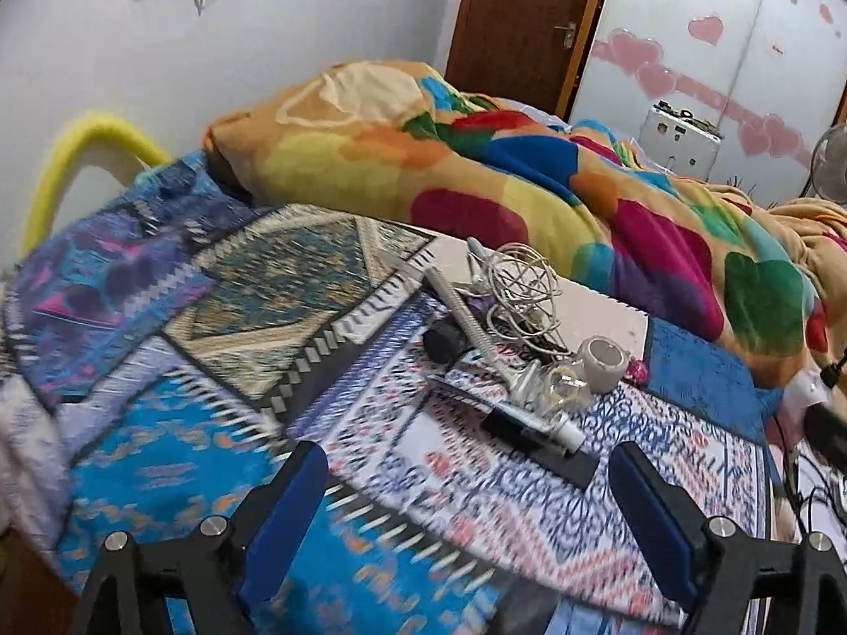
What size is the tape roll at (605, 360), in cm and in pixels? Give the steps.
Actual size ≈ 4.0 cm
Opposite edges: (597, 335), (614, 388)
Size in the image = sqrt((614 - 597)^2 + (388 - 335)^2) = 56 px
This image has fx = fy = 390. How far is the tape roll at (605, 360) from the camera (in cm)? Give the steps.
Distance from the camera = focal length * actual size / size in the image = 390 * 4.0 / 56 = 27.9 cm
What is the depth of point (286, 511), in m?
0.082
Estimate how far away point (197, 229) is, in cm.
29.0
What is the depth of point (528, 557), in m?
0.177
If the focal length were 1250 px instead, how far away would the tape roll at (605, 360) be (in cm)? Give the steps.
Distance from the camera = focal length * actual size / size in the image = 1250 * 4.0 / 56 = 89.3 cm
